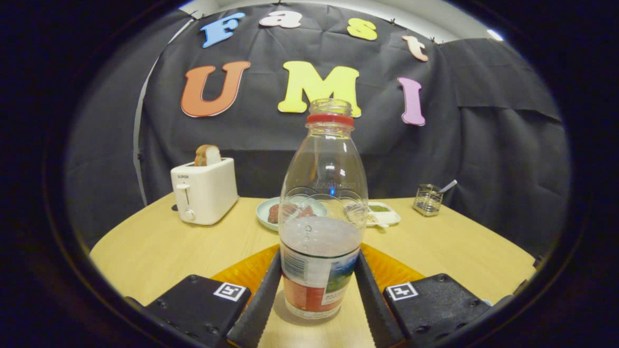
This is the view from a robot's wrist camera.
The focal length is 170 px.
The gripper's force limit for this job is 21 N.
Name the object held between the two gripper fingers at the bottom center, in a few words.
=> A clear plastic bottle
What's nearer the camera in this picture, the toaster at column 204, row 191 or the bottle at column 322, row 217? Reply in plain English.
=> Going with the bottle.
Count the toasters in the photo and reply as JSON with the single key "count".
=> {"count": 1}
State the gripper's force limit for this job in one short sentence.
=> The gripper's force limit is 21 N.
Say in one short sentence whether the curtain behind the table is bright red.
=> No, the curtain is black.
